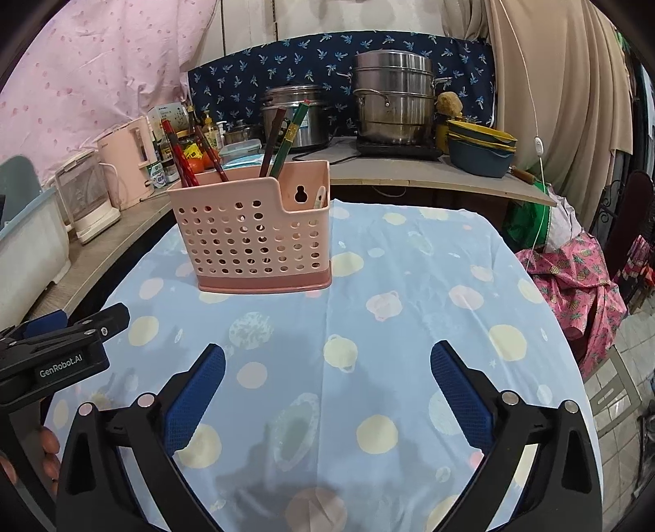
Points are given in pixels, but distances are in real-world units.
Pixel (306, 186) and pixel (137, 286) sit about 310 mm from each other.
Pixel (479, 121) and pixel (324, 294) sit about 1018 mm from each other.
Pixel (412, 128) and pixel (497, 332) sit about 674 mm from each other.
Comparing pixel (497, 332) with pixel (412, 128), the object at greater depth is pixel (412, 128).
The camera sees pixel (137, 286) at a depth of 323 mm.
